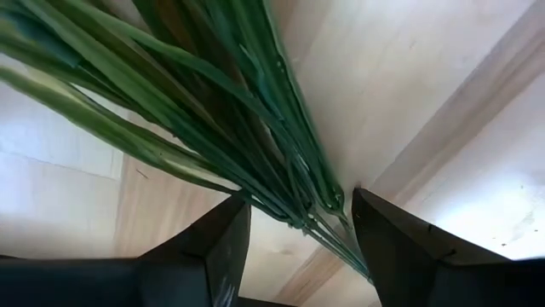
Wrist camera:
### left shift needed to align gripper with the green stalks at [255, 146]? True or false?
true

